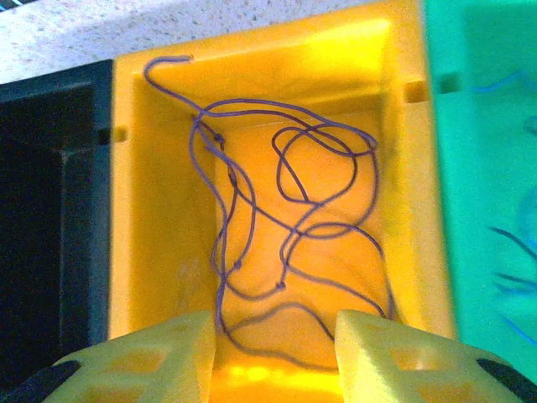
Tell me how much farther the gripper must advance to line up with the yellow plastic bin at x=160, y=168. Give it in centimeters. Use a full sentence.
Depth-wise, along the approach, the yellow plastic bin at x=160, y=168 lies in front of the fingers by 7.1 cm.
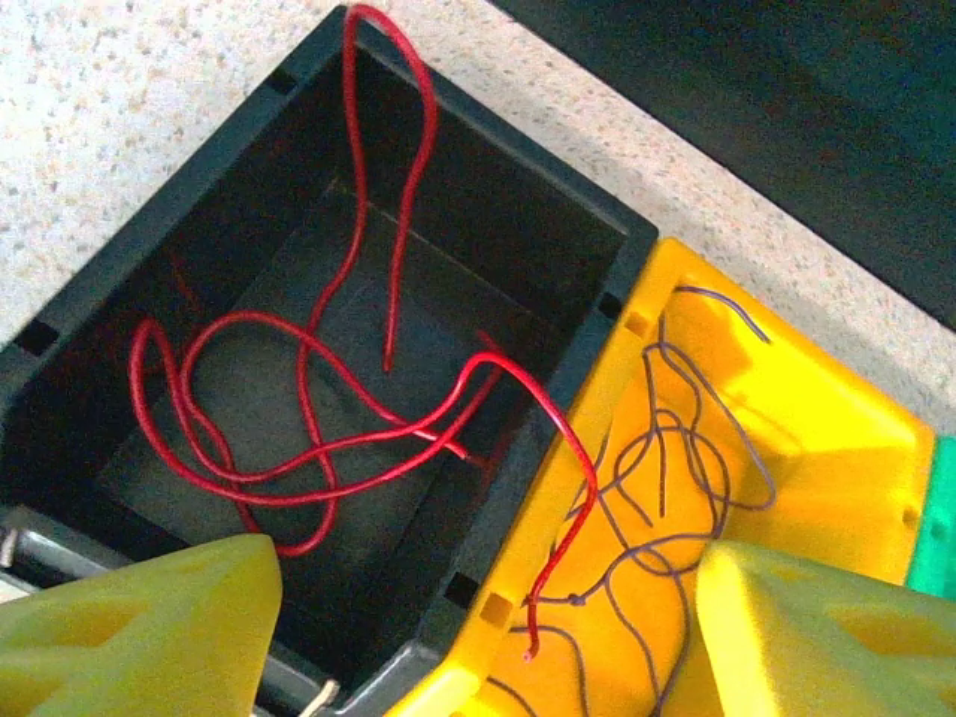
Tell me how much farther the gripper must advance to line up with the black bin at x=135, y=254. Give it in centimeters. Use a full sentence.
Depth-wise, along the approach, the black bin at x=135, y=254 lies in front of the fingers by 6.4 cm.
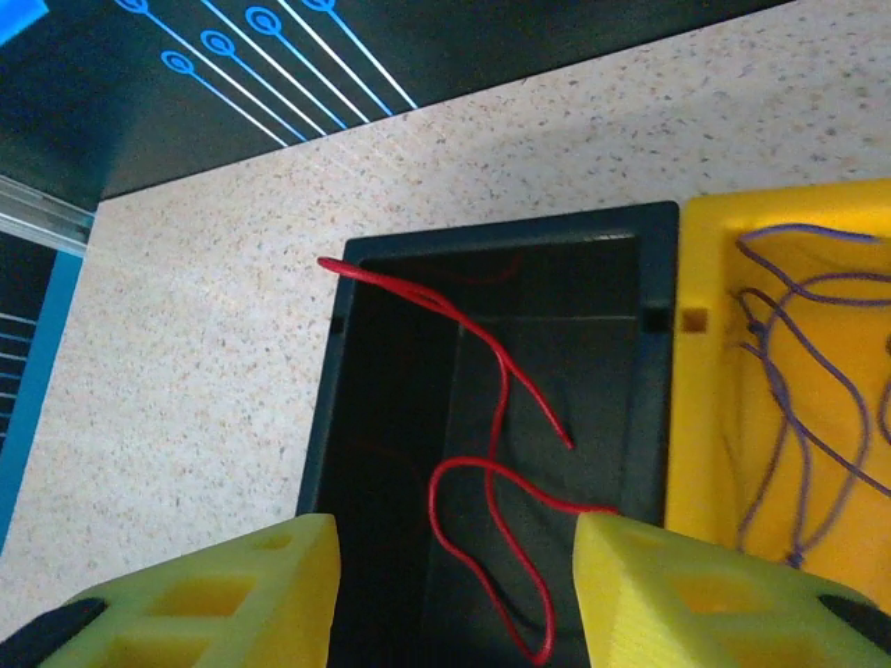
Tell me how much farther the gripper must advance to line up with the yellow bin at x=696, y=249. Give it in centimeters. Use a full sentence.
Depth-wise, along the approach, the yellow bin at x=696, y=249 lies in front of the fingers by 7.0 cm.
